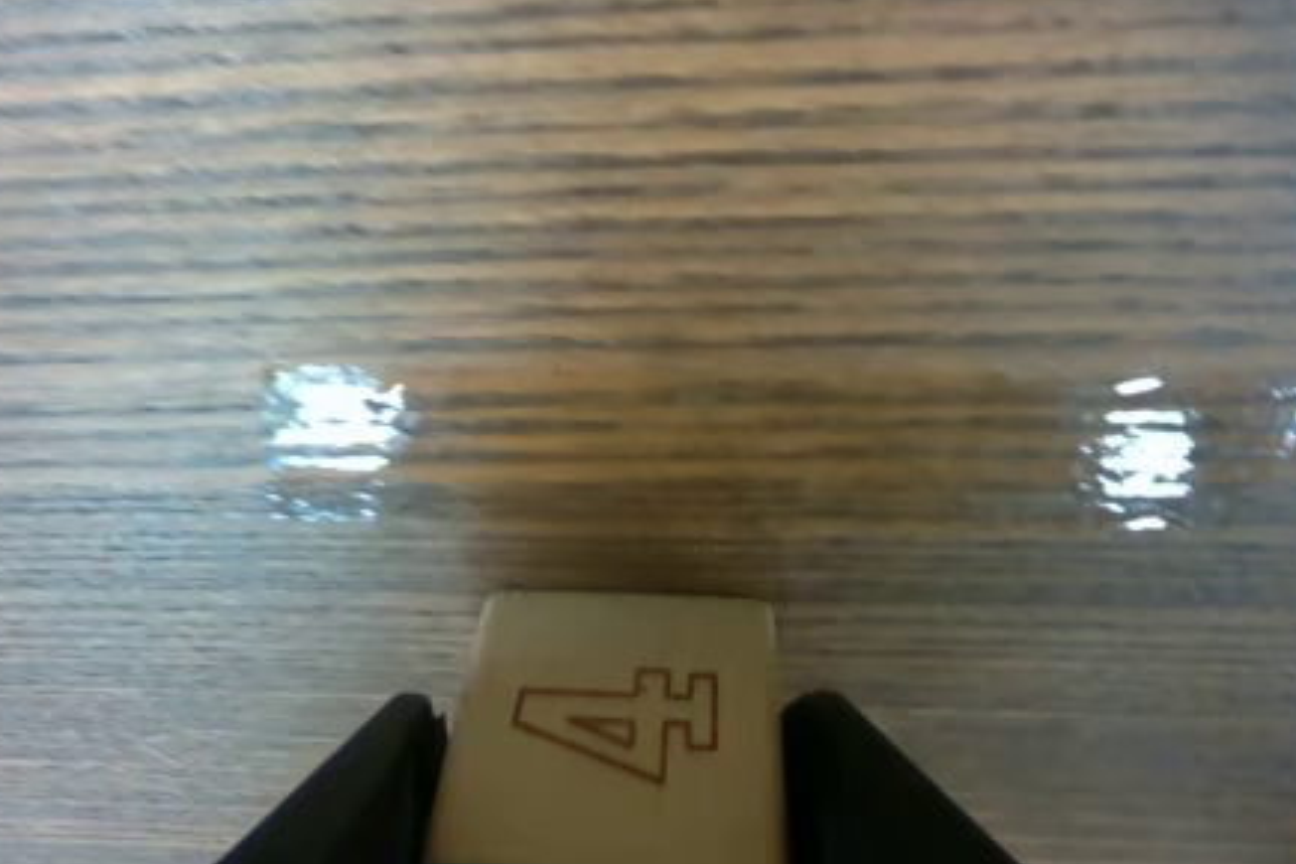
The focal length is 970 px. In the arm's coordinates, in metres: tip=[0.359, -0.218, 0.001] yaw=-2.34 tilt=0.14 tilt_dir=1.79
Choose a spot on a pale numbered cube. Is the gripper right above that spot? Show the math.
Pale numbered cube: pixel (618, 740)
Going straight down, the gripper lands at: (627, 654)
Offset right in the picture ≈ 0.000 m
Offset up in the picture ≈ 0.010 m, after correcting for the viewing angle (in raw pixels, the point is below the landing spot)
Picture right, in the arm's axes = (cos(yaw), sin(yaw)) = (cos(-2.34), sin(-2.34)) = (-0.696, -0.718)
Picture up, in the arm's axes = (-sin(yaw), cos(yaw)) = (0.718, -0.696)
Move = offset right * picture right + offset up * picture up = 0.000 * (-0.696, -0.718) + 0.010 * (0.718, -0.696) = (0.007, -0.007) m
Goal = tip + move = (0.359, -0.218) + (0.007, -0.007) = (0.366, -0.225) m
Length of the move = sqrt(0.007^2 + (-0.007)^2) = 0.010 m
Lined up (within 0.02 m)? 0.010 < 0.02, so yes
